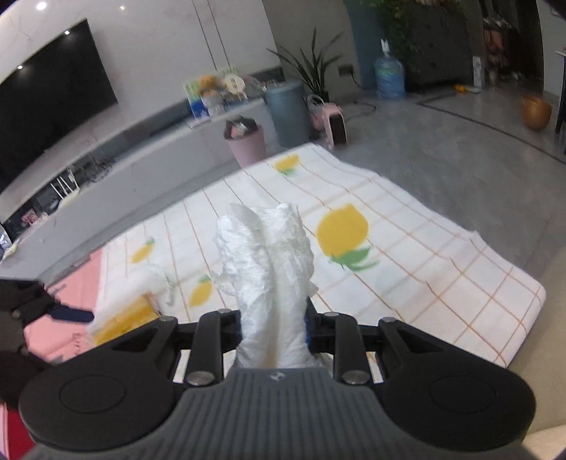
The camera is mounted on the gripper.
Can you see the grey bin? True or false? True.
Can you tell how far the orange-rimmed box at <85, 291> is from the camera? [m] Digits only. Not in frame.
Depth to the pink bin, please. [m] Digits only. 1.27
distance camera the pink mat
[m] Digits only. 0.37
